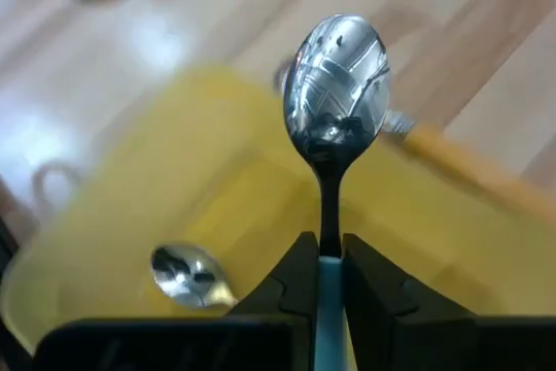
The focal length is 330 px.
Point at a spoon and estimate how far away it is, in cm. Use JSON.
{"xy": [338, 82], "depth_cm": 8.7}
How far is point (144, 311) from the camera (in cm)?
17.8
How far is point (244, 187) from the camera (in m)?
0.191
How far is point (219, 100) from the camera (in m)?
0.213
